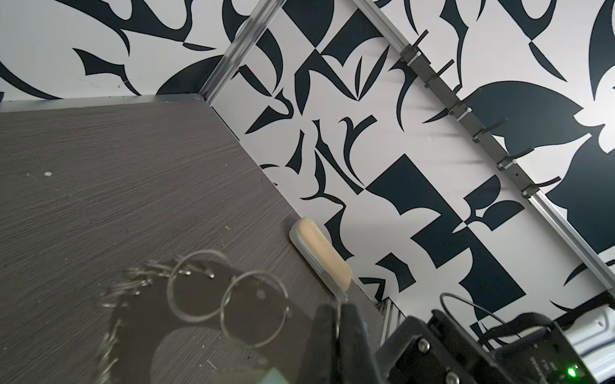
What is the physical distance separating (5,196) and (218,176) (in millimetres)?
315

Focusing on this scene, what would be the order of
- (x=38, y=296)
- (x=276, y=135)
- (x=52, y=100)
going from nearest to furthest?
(x=38, y=296) < (x=52, y=100) < (x=276, y=135)

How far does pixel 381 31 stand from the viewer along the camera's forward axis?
60.5cm

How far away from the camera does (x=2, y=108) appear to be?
0.450m

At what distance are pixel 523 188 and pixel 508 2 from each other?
1.176 feet

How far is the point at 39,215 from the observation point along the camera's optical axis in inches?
15.80

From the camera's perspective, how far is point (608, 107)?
0.506 m

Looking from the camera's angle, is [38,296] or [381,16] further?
[381,16]

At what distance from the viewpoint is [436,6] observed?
22.17 inches

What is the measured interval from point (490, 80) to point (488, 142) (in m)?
0.124

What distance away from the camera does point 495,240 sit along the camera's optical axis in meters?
0.664

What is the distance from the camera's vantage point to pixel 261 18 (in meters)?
0.695

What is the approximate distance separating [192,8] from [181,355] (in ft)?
1.825

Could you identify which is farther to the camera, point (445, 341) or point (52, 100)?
point (52, 100)

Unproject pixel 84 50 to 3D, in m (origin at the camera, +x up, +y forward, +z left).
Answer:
(0.218, 0.488, 0.359)

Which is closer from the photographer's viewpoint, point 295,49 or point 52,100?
point 52,100

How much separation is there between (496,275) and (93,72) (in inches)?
36.61

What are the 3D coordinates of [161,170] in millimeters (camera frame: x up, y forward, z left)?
(40, 560, 263)

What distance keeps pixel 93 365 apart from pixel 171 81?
0.543 meters

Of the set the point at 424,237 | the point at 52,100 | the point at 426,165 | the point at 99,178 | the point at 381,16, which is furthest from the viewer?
the point at 424,237

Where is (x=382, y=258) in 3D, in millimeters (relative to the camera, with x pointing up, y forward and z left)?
(-162, 791, -207)

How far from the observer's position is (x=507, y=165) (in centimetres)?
57.9

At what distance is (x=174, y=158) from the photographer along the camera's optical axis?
0.600 metres
